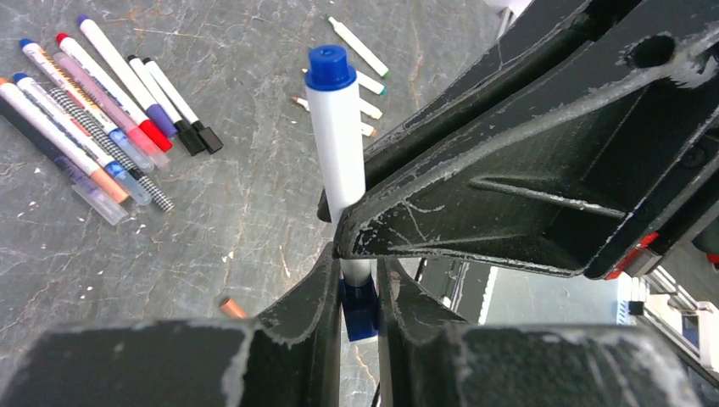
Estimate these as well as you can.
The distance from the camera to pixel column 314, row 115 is seventy-two millimetres.
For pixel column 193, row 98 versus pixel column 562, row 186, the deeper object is pixel column 193, row 98.
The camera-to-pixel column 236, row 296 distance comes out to three hundred forty-four millimetres.
